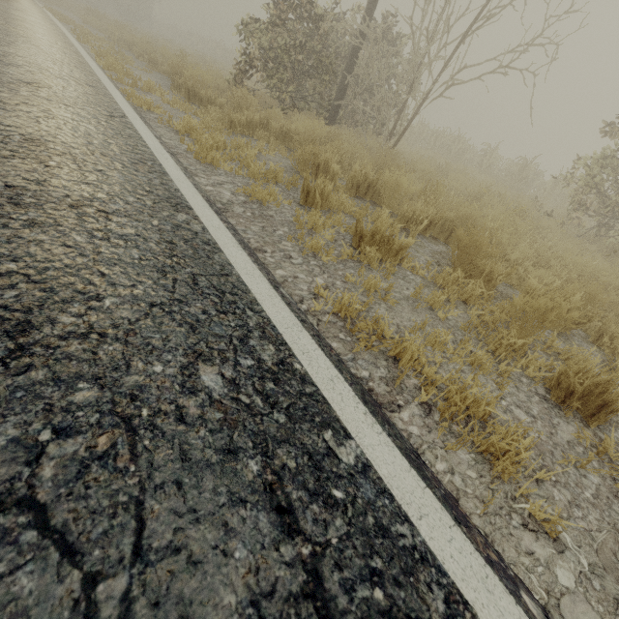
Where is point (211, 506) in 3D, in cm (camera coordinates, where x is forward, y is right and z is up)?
(83, -26, -53)

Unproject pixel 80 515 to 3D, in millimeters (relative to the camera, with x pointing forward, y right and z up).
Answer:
(723, -534, -482)

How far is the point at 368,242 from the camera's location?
10.2 feet

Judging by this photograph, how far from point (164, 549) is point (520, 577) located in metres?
1.21

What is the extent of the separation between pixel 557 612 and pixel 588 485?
838mm

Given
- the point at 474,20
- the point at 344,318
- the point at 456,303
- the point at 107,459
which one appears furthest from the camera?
the point at 474,20

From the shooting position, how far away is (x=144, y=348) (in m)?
1.16

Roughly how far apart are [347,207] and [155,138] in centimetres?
237

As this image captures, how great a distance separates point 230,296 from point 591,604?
6.17 ft

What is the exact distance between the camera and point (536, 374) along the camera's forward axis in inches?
87.0

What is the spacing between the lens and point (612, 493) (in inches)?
63.3

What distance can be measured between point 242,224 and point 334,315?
1.24m

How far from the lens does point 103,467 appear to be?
81 cm

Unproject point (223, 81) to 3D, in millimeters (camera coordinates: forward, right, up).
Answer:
(8531, -2359, 6278)

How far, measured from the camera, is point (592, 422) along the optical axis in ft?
6.59

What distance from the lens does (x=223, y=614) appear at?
2.23ft

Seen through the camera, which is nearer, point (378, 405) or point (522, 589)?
point (522, 589)

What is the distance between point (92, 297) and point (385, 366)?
4.88 ft

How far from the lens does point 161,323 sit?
50.9 inches

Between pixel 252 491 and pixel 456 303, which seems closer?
pixel 252 491

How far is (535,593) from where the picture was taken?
1.07m

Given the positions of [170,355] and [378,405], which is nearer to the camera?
[170,355]

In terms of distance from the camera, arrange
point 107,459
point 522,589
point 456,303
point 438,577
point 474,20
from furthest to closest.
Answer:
point 474,20 > point 456,303 > point 522,589 > point 438,577 > point 107,459
